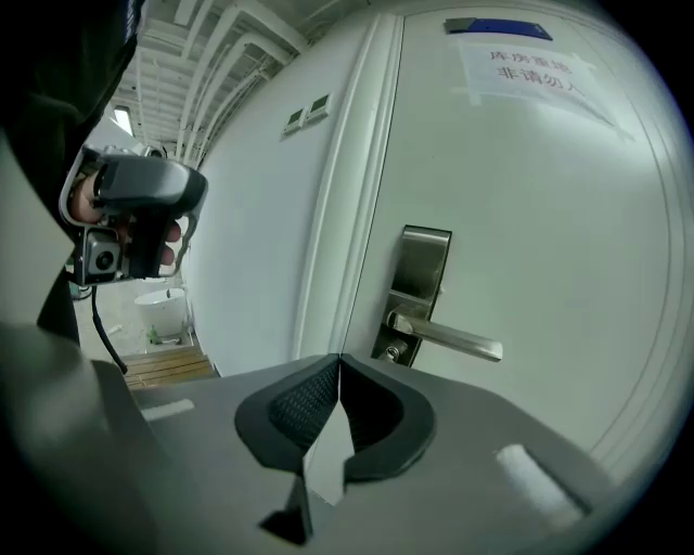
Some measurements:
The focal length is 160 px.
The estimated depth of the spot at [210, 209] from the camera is 95.6 cm.
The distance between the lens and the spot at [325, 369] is 8.7 cm.
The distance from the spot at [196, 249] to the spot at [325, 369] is 183.7 cm.
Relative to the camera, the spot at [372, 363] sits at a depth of 8.9 cm.
